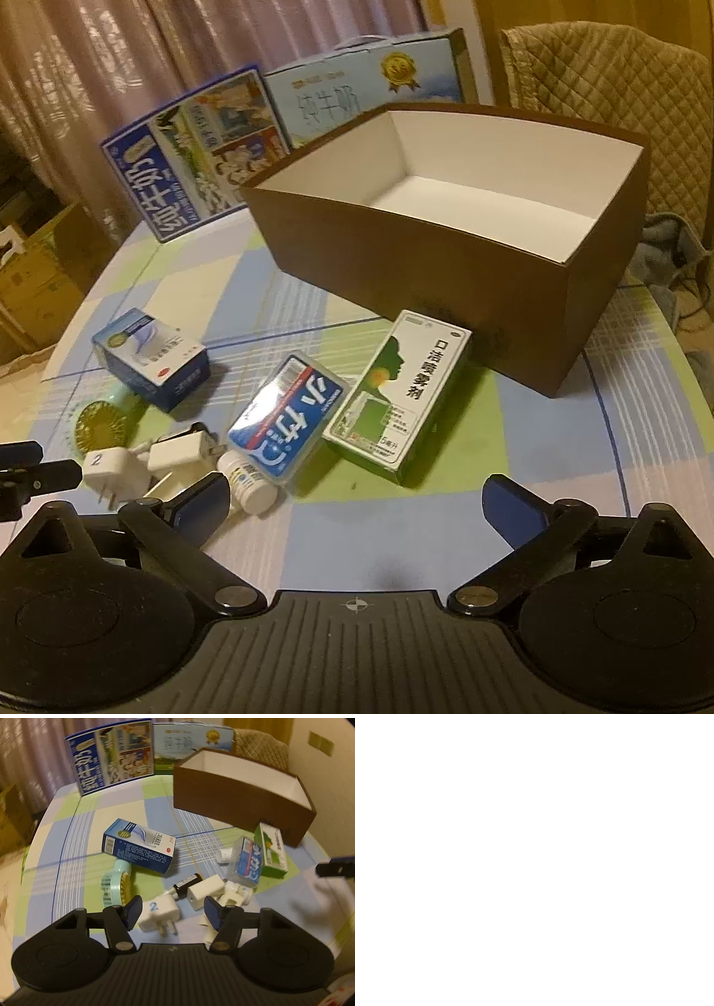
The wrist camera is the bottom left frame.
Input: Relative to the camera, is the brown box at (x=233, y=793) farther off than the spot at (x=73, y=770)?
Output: no
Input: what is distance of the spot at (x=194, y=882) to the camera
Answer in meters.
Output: Roughly 0.259 m.
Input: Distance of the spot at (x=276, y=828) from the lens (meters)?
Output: Depth: 0.317 m.
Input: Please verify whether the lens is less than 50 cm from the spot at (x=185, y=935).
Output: yes
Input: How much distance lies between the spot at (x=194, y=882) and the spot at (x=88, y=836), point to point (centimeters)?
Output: They're about 27.4 cm apart.
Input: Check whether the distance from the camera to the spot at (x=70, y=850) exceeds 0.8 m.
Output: no
